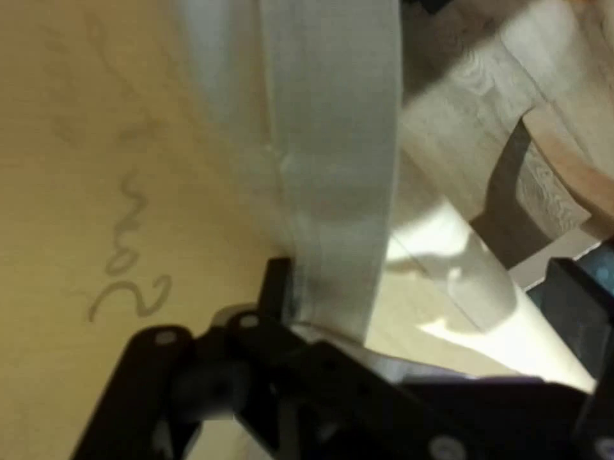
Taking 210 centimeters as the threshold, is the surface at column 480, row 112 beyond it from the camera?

No.

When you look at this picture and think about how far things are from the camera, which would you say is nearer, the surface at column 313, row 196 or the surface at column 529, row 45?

The surface at column 313, row 196.

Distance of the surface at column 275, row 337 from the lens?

Approximately 11.0 centimeters.

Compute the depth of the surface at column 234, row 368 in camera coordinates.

Approximately 11.4 centimeters.

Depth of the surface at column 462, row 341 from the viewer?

Approximately 23.3 centimeters.

